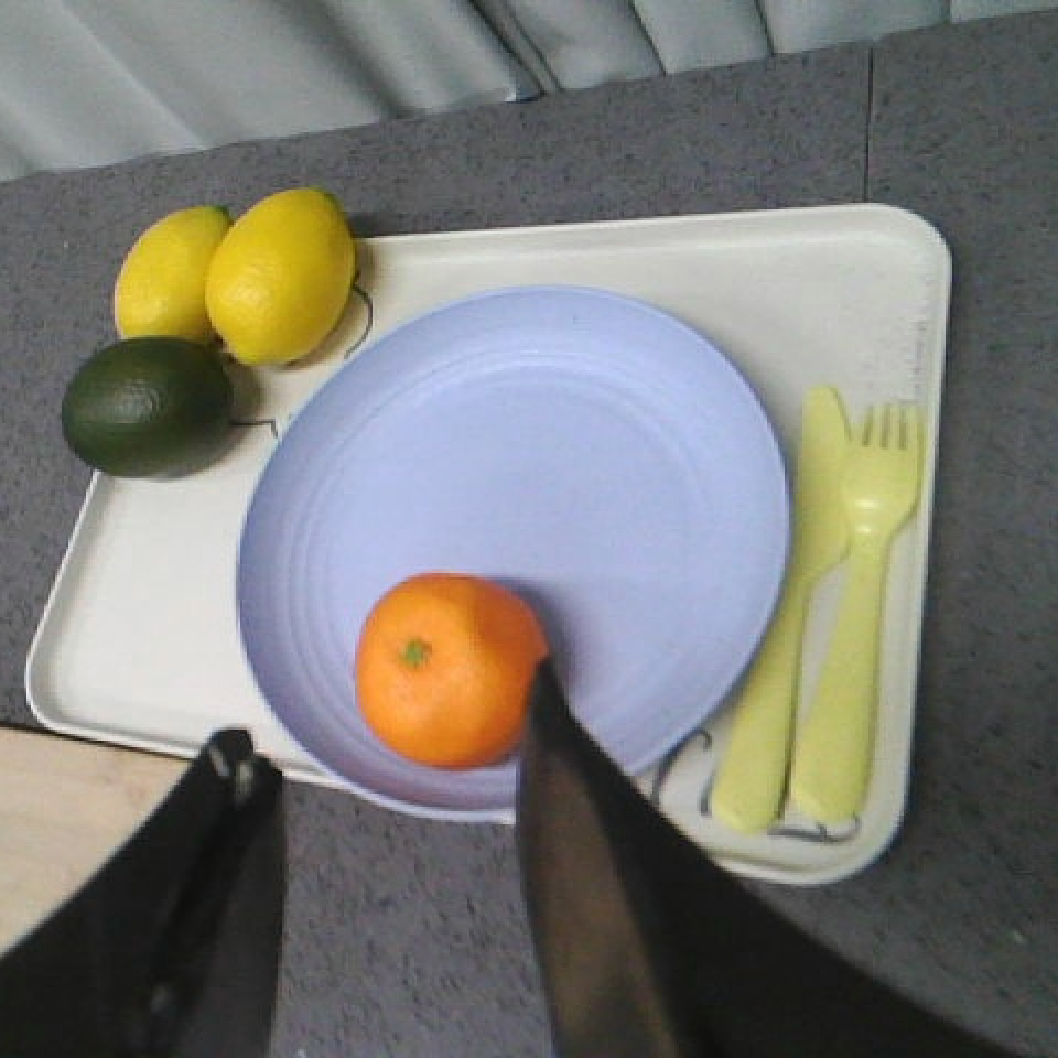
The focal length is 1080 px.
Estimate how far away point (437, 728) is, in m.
0.369
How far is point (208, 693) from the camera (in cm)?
48.1
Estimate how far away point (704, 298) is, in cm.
45.4
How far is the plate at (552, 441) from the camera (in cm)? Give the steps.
Real span ≈ 22.1 cm
Opposite edges: (243, 636), (781, 460)
Apparent span = √((781 − 243)² + (636 − 460)²) = 566 px
Distance = focal length × real span ÷ apparent span = 1080 × 22.1 ÷ 566 = 42.2 cm
